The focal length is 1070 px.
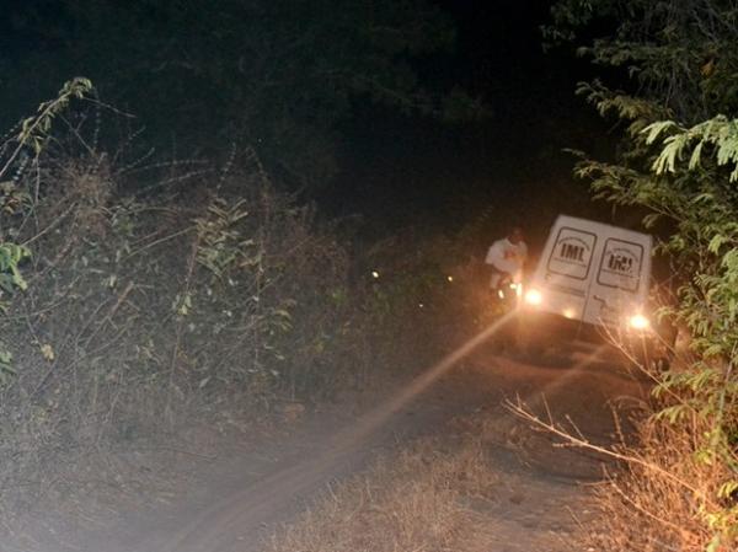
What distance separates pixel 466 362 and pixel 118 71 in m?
7.65

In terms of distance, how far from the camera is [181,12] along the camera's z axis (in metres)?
18.0

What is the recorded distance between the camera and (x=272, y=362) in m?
12.5

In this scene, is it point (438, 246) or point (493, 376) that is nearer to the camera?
point (493, 376)

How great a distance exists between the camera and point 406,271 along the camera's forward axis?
60.8 ft

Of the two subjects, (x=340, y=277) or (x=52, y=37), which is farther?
(x=52, y=37)

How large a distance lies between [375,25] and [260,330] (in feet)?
26.4

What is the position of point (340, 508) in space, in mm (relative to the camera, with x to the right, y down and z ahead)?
(-227, 1826, 8430)

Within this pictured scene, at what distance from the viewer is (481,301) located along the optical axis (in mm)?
20859

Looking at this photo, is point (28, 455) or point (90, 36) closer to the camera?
point (28, 455)

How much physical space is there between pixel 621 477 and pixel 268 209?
5.54m

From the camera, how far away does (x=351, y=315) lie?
15.0m

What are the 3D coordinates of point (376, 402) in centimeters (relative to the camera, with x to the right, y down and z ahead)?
(11, 167, 1414)

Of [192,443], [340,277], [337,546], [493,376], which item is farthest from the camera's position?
[493,376]

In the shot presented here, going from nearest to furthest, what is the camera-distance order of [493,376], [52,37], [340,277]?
[340,277]
[493,376]
[52,37]

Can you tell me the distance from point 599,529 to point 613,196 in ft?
9.00

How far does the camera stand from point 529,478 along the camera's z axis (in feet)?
33.4

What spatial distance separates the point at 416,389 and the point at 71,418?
713 centimetres

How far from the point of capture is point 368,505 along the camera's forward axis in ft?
28.0

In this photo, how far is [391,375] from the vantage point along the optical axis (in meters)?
15.7

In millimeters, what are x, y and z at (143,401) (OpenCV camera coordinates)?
(-2169, 1206, 10312)

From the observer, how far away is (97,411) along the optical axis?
9.35m

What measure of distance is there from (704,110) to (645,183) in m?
1.20
